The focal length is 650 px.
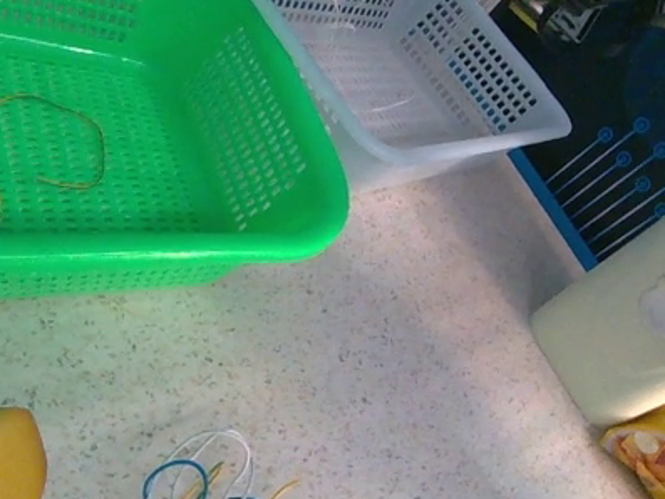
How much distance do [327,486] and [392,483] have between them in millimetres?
50

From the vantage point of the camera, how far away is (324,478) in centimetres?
38.9

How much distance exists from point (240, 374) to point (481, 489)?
0.189 metres

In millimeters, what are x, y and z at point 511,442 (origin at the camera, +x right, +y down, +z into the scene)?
(136, 146, 497)

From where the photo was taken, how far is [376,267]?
1.714 ft

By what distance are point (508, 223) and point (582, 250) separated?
0.456ft

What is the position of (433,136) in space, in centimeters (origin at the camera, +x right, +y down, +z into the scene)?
(10.7, -12.0, 68.5)

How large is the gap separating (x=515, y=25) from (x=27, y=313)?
0.703m

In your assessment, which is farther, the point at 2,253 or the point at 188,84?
the point at 188,84

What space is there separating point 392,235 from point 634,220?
1.140 feet

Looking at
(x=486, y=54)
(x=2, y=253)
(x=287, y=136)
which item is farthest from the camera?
(x=486, y=54)

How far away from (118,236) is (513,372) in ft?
1.224

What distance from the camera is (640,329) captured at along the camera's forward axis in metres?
0.517

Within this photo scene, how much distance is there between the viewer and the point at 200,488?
0.345 metres

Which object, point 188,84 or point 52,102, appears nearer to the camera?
point 52,102

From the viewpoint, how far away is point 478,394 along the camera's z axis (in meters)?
0.505

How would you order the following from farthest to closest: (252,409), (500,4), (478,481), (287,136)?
(500,4)
(478,481)
(287,136)
(252,409)

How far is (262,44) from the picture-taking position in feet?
1.449

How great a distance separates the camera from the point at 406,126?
2.181 feet

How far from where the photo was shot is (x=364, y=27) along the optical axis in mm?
717

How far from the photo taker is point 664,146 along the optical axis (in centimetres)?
70.7

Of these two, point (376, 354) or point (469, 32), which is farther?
point (469, 32)

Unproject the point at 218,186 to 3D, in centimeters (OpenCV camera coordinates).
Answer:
(-7.8, -4.4, 45.1)
